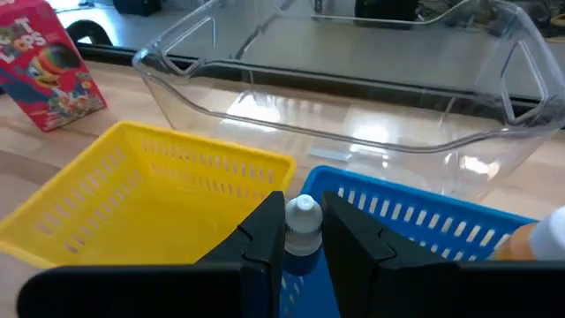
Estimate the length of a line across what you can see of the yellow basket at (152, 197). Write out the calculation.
Actual size ≈ 16.1 cm
Edges: (32, 196), (285, 189)
Size in pixels = sqrt((285 - 32)^2 + (196 - 189)^2) = 253 px
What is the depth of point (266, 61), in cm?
38.1
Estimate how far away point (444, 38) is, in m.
0.29
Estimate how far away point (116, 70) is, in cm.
41.1
